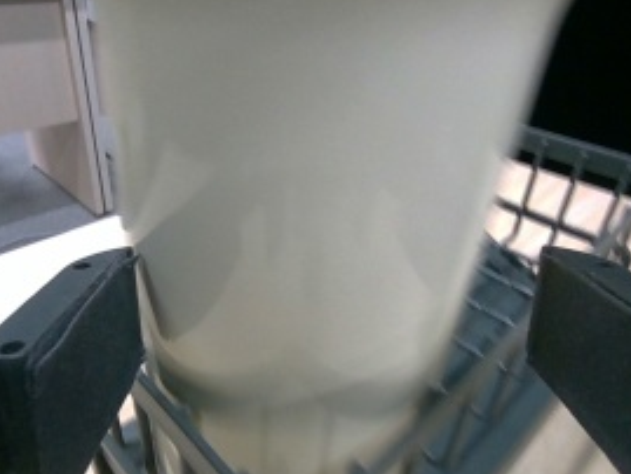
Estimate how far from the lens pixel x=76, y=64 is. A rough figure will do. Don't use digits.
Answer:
One hundred forty-one centimetres
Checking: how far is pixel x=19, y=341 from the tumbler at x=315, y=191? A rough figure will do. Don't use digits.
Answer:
Five centimetres
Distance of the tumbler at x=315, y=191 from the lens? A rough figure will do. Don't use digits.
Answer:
Eight centimetres
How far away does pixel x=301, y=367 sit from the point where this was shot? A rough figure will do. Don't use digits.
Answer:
Ten centimetres
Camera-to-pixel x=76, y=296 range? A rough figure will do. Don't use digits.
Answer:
Seven centimetres
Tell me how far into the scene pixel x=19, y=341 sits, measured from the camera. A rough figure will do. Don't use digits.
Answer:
Six centimetres
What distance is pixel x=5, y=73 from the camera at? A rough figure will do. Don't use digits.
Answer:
One hundred thirty-two centimetres
